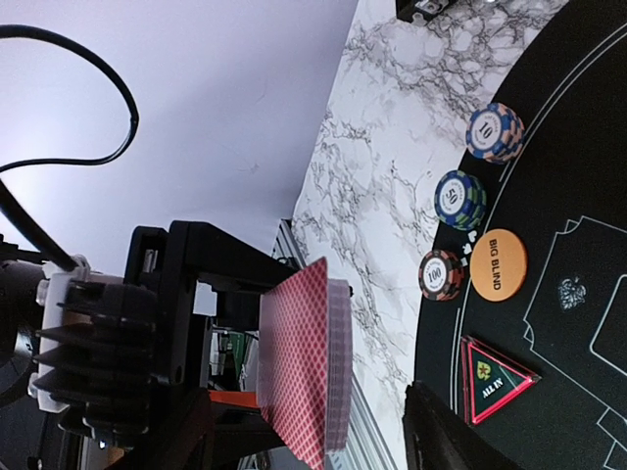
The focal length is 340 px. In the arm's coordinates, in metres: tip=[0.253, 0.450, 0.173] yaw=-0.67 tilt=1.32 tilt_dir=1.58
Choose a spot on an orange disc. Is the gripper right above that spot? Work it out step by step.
Orange disc: at (500, 254)
Going straight down, the gripper lands at: (316, 403)
Offset right in the picture ≈ -0.030 m (as if seen from straight overhead; perspective puts the point's pixel right of the landing spot)
Offset up in the picture ≈ 0.075 m
Picture right, in the arm's axes = (cos(yaw), sin(yaw)) = (cos(-0.67), sin(-0.67)) = (0.784, -0.621)
Picture up, in the arm's axes = (-sin(yaw), cos(yaw)) = (0.621, 0.784)
Move = offset right * picture right + offset up * picture up = -0.030 * (0.784, -0.621) + 0.075 * (0.621, 0.784) = (0.023, 0.077) m
Target = tip + move = (0.253, 0.450) + (0.023, 0.077) = (0.276, 0.527) m
Length of the move = sqrt(0.023^2 + 0.077^2) = 0.080 m
Lined up (within 0.02 m)? 0.080 >= 0.02, so no
